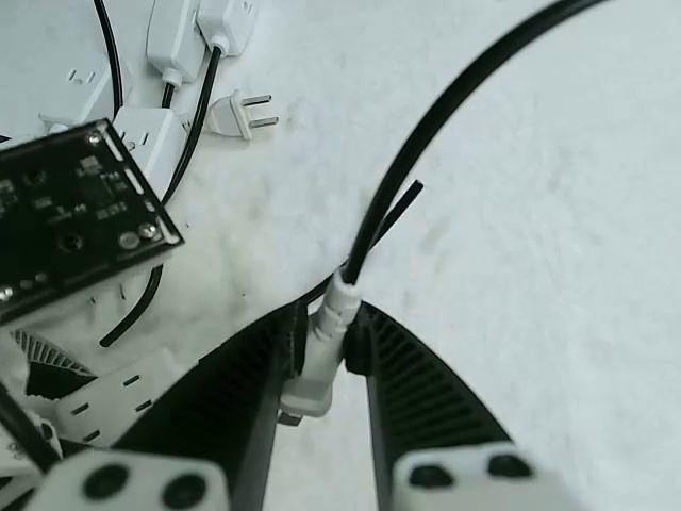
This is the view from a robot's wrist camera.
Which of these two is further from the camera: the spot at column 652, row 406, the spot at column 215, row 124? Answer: The spot at column 215, row 124 is further away.
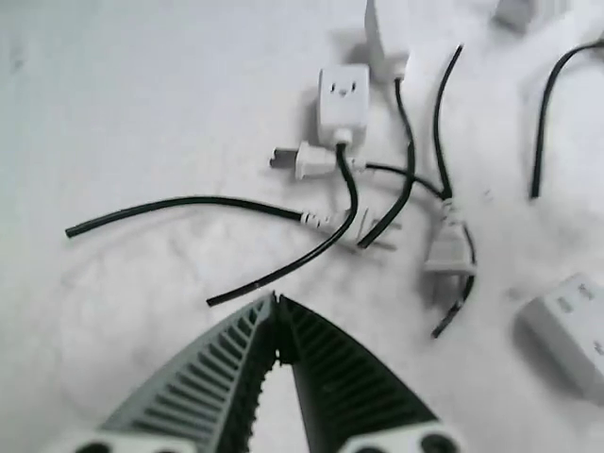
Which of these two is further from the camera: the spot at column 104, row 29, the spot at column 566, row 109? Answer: The spot at column 104, row 29 is further away.
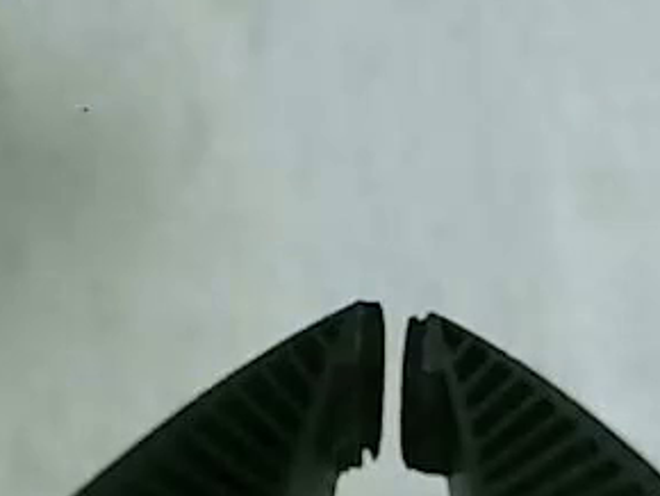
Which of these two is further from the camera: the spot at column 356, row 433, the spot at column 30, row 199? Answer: The spot at column 30, row 199 is further away.
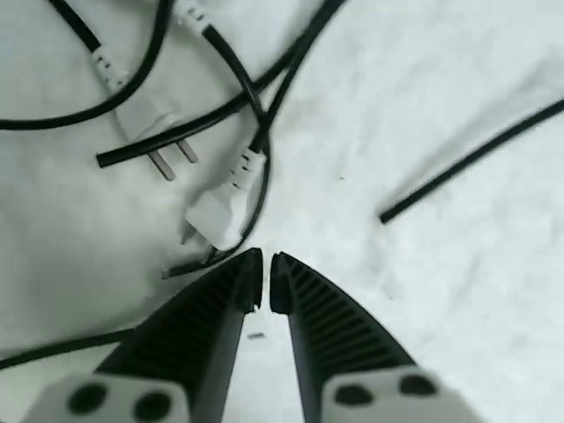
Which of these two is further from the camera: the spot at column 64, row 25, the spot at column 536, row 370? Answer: The spot at column 536, row 370 is further away.
